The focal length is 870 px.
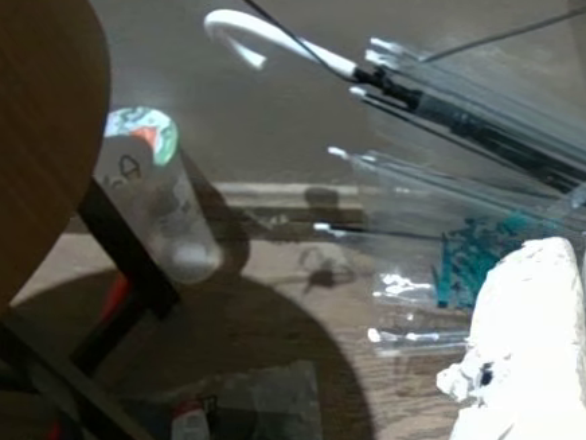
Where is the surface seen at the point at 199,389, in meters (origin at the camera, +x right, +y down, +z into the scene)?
(-0.090, 0.171, 0.901)

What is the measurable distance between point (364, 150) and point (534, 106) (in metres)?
0.205

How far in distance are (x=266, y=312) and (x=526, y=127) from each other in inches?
14.67

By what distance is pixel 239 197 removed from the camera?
0.975m

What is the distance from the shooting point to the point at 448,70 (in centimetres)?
69.1

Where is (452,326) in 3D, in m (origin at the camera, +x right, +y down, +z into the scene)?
(0.156, 0.105, 0.850)

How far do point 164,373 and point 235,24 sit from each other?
1.228 feet

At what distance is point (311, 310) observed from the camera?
92.2 centimetres

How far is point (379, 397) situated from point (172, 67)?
35.4 centimetres

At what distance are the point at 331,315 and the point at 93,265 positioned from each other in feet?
0.937

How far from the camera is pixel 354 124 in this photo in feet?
2.719

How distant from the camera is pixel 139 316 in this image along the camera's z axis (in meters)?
0.961

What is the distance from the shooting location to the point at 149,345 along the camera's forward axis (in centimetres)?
95.0

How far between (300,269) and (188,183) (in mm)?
142

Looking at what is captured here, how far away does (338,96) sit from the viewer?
2.636 feet

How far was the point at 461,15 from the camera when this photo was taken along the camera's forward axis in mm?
694

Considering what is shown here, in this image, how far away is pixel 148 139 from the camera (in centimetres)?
88.1

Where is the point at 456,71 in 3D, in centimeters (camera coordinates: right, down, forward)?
(13.0, -11.7, 69.6)
